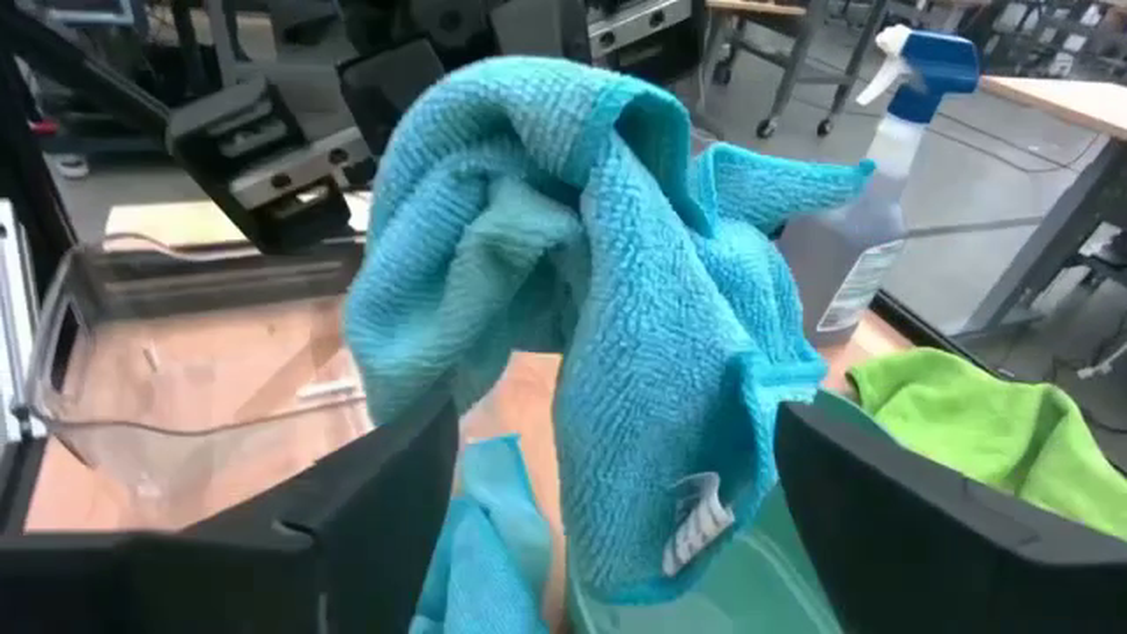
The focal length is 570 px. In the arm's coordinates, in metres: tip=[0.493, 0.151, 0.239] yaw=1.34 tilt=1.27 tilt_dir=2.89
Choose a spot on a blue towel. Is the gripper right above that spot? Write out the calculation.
Blue towel: at (573, 245)
Where the gripper would land: (621, 417)
Gap right in the picture ≈ -0.012 m
Gap up in the picture ≈ 0.020 m
Picture right, in the arm's axes = (cos(yaw), sin(yaw)) = (cos(1.34), sin(1.34)) = (0.229, 0.973)
Picture up, in the arm's axes = (-sin(yaw), cos(yaw)) = (-0.973, 0.229)
Move = gap right · picture right + gap up · picture up = -0.012 · (0.229, 0.973) + 0.020 · (-0.973, 0.229) = (-0.022, -0.007) m
Goal = tip + move = (0.493, 0.151) + (-0.022, -0.007) = (0.471, 0.144) m
Distance to move = √((-0.022)² + (-0.007)²) = 0.023 m
Lined up (within 0.02 m)? 0.023 ≥ 0.02, so no
